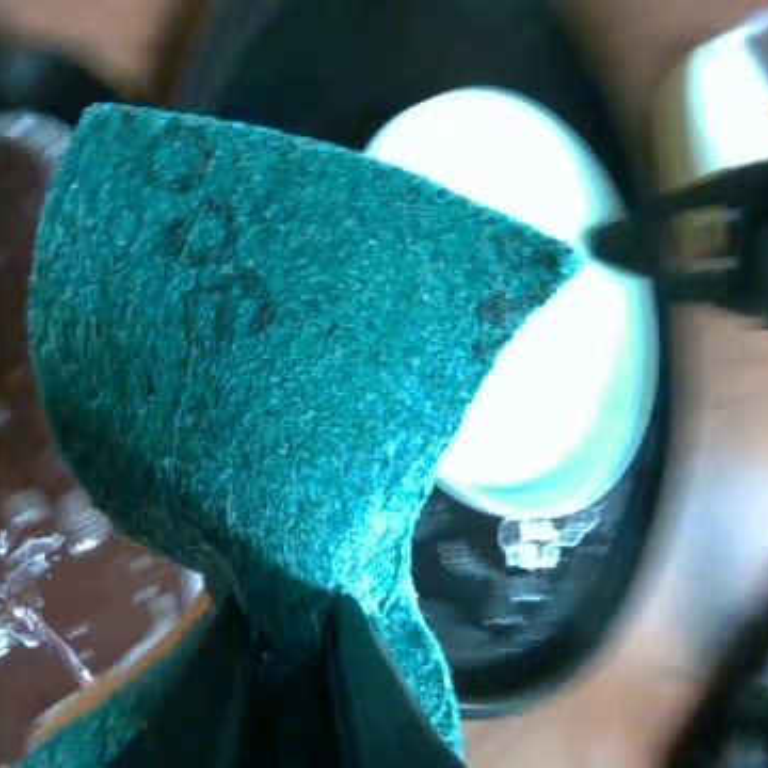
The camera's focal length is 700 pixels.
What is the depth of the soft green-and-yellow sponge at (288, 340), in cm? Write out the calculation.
Real span ≈ 5.8 cm
Endpoints: (223, 595), (337, 149)
Span in the image = √((337 − 223)² + (595 − 149)²) = 460 px
Depth = focal length × real span ÷ span in the image = 700 × 5.8 ÷ 460 = 8.8 cm
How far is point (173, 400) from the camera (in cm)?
8.5
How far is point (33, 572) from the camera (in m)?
0.190
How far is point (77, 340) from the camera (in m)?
0.089
